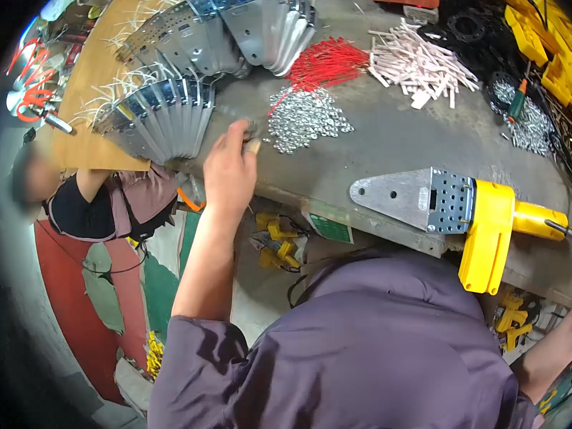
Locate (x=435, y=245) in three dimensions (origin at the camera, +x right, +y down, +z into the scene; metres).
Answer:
(0.171, 0.035, 0.208)

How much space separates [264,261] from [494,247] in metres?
1.164

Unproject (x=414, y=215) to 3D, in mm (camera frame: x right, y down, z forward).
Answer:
(135, 0, 204)

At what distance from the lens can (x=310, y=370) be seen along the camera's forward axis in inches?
5.83

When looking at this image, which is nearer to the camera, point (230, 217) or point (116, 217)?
point (230, 217)

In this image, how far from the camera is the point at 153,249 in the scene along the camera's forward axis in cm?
184.5

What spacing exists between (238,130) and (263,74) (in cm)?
14.4

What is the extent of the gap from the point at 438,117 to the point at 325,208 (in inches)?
7.37

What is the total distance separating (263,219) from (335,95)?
39.44 inches

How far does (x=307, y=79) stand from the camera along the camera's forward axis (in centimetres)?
26.2

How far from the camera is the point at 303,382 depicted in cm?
14.0

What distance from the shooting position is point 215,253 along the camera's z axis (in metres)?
0.282

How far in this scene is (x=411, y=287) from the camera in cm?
24.4

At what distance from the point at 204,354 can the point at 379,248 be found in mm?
311

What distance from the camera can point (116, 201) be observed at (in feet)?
2.232

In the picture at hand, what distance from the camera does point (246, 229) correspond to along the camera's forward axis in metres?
1.340

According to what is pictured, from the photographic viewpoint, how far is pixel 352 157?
0.254 metres

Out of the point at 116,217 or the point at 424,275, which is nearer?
the point at 424,275

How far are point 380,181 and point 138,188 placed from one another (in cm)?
92.2

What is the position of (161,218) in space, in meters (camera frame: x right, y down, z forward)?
(-0.589, 0.013, 0.914)
